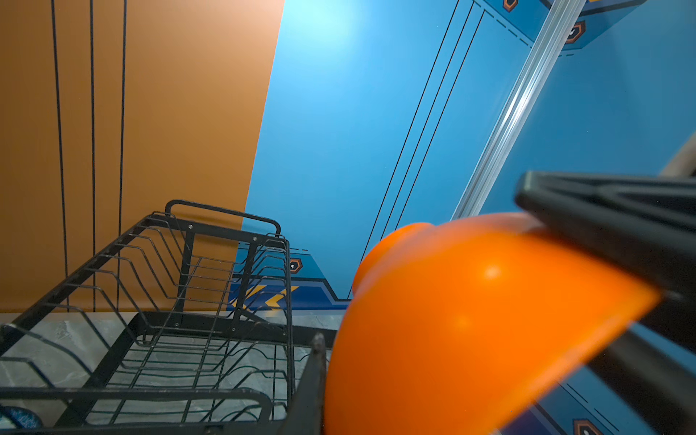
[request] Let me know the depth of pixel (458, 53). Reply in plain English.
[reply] Looking through the camera, pixel (458, 53) is about 53.6 cm away.
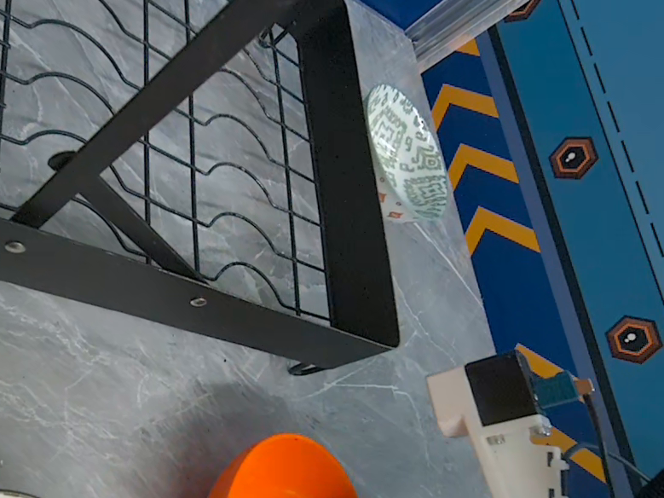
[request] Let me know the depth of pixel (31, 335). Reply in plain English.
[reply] Looking through the camera, pixel (31, 335) is about 25.7 cm away.
